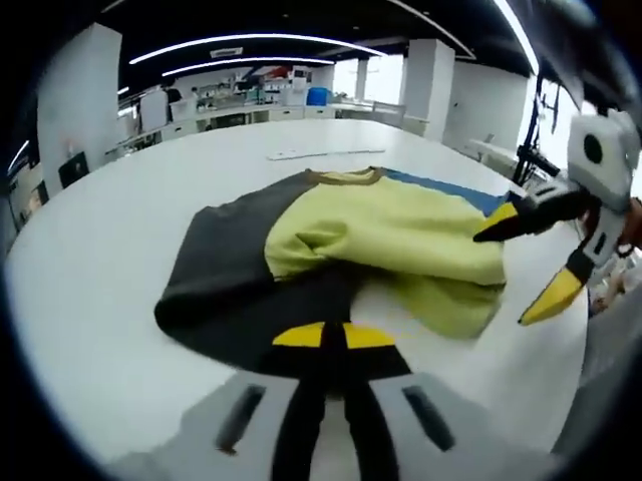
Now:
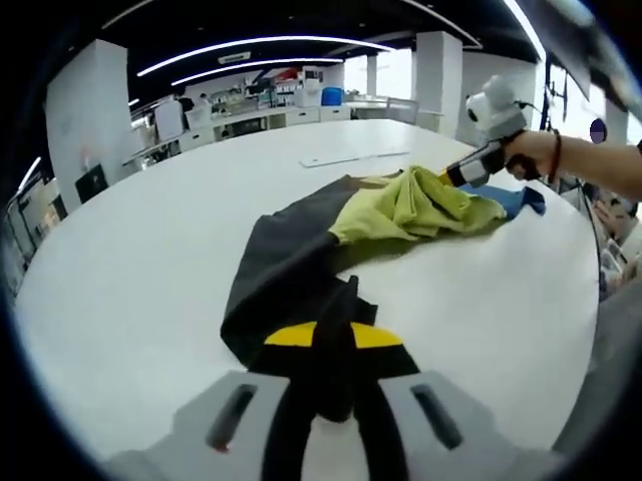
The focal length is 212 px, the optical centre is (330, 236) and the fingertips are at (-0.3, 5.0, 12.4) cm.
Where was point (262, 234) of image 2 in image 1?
[202, 228]
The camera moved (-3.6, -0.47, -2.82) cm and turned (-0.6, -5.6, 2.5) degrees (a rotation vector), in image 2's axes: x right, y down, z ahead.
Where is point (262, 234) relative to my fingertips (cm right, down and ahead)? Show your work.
Same point in image 1: (202, 228)
Lens distortion: too large to triangulate
Estimated depth ≈ 23.7 cm
Right of the camera ≈ -7.9 cm
Down from the camera ≈ -0.2 cm
From the fingertips = (right, down, depth) − fingertips = (-7.9, -0.2, 23.7) − (-0.3, 5.0, 12.4) = (-7.6, -5.2, 11.3) cm
Between the fingers? no
